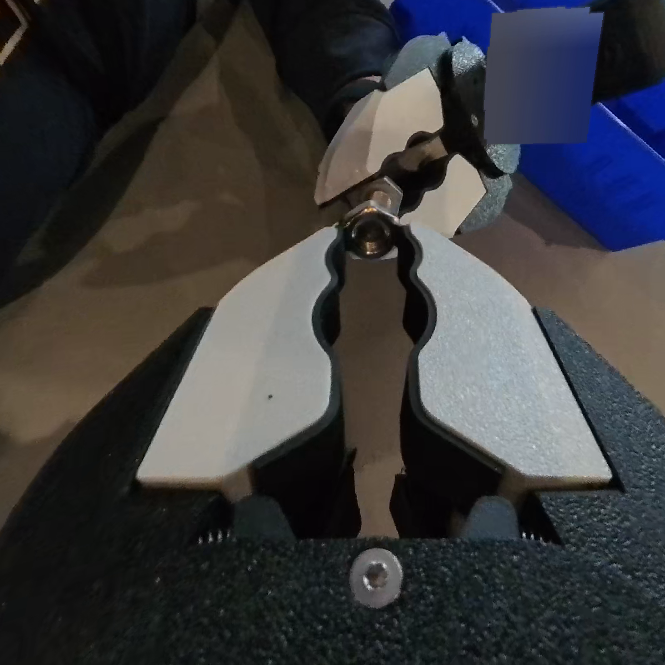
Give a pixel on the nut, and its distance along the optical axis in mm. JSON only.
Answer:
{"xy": [367, 231], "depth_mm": 137}

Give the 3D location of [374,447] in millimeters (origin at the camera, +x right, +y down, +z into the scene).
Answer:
(29, 68, 291)

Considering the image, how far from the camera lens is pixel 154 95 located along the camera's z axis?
0.942 ft

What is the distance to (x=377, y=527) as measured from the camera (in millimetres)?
283

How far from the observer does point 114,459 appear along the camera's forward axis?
7.1 centimetres

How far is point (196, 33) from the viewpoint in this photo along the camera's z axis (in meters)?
0.302

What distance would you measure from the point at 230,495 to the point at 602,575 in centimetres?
4.6

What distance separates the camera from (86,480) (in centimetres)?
6.9

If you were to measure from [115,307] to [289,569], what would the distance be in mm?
241

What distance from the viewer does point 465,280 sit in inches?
3.85

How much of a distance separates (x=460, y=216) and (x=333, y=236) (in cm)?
10.7

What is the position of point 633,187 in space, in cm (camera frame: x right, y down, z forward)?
(23.1, -11.2, 30.7)

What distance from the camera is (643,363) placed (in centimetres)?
36.8

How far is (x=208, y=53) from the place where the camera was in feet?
0.991

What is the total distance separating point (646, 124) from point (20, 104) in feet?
1.801
